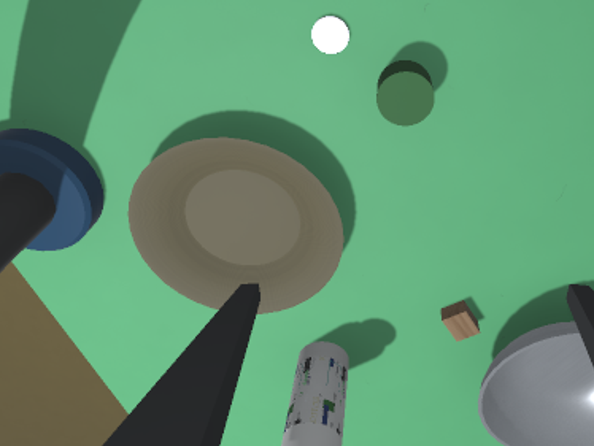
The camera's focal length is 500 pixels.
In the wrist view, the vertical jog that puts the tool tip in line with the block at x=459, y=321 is 0.21 m down.
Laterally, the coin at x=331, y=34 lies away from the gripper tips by 0.04 m left.
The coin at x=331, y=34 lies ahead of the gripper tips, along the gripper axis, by 0.21 m.
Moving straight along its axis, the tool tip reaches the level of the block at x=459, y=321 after 0.19 m.
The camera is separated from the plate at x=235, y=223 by 0.36 m.
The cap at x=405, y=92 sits 0.19 m from the gripper's fingertips.
